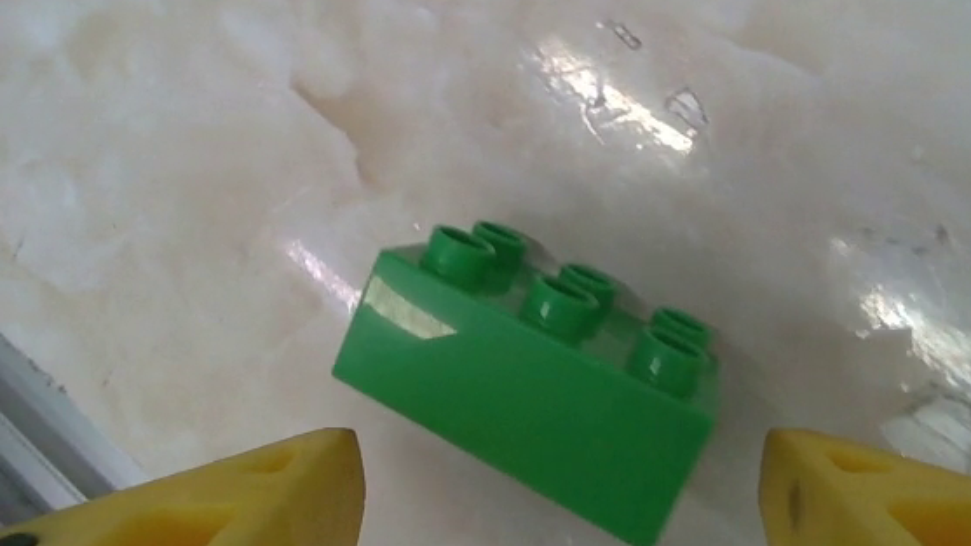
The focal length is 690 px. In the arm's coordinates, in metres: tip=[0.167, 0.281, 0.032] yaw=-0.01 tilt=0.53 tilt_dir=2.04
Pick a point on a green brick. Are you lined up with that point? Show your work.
Green brick: at (525, 363)
Going straight down, the gripper lands at: (562, 463)
Error right in the picture ≈ -0.002 m
Error up in the picture ≈ 0.016 m
Picture right, in the arm's axes = (cos(yaw), sin(yaw)) = (cos(-0.01), sin(-0.01)) = (1.000, -0.010)
Picture up, in the arm's axes = (-sin(yaw), cos(yaw)) = (0.010, 1.000)
Move = error right · picture right + error up · picture up = -0.002 · (1.000, -0.010) + 0.016 · (0.010, 1.000) = (-0.002, 0.016) m
Goal = tip + move = (0.167, 0.281) + (-0.002, 0.016) = (0.165, 0.297) m
Length of the move = √((-0.002)² + 0.016²) = 0.016 m
Lined up (within 0.02 m)? 0.016 < 0.02, so yes
